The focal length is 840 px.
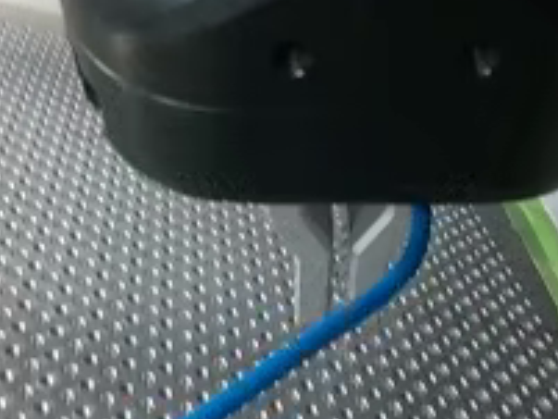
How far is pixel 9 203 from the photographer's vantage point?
1.833 feet

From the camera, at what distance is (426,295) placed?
0.582 metres

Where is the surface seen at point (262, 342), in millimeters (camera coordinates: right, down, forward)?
(-10, 78, 491)

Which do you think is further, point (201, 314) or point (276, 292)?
point (276, 292)

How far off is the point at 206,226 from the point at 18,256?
0.138m

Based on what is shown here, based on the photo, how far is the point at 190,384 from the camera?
1.470 feet

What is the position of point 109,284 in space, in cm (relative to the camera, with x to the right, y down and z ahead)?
(-10.2, 4.5, 50.5)

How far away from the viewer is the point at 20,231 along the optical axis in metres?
0.533

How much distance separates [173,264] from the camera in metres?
0.540

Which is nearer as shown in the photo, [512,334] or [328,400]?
[328,400]

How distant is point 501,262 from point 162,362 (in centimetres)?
31.0

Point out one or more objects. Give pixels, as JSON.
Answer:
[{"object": "blue cable", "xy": [231, 398]}]

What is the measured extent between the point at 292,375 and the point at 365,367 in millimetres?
47

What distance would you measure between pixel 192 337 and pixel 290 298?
81 mm

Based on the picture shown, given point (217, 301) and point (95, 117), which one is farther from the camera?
point (95, 117)

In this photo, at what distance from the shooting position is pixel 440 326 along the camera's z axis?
55.4 centimetres

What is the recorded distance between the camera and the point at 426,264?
0.619 meters

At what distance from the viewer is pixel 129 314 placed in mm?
485
